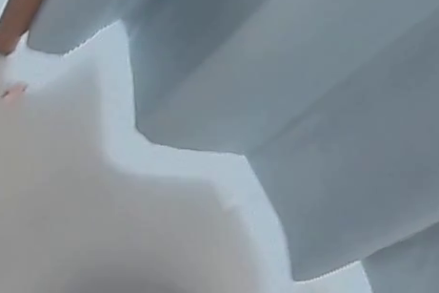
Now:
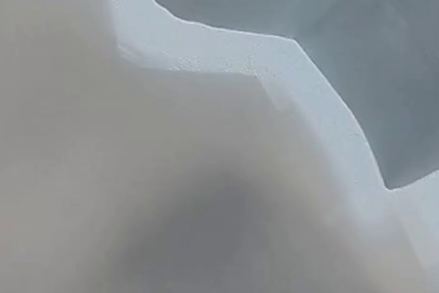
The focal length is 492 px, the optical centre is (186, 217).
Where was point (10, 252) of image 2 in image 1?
out of view
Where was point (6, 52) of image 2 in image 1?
[25, 162]
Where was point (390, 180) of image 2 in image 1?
[299, 274]
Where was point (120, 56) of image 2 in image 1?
[105, 167]
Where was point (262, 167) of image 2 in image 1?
[199, 256]
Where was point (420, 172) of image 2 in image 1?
[330, 266]
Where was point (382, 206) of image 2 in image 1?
out of view
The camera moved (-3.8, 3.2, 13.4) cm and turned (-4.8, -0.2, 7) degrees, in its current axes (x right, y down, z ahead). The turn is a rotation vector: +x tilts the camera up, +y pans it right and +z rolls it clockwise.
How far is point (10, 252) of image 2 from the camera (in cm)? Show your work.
Match in image 1: out of view, so can't triangulate
Depth by eye: about 21.7 cm
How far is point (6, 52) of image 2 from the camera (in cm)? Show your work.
Match in image 1: (25, 162)
Lens distortion: too large to triangulate
Depth by eye: about 26.7 cm
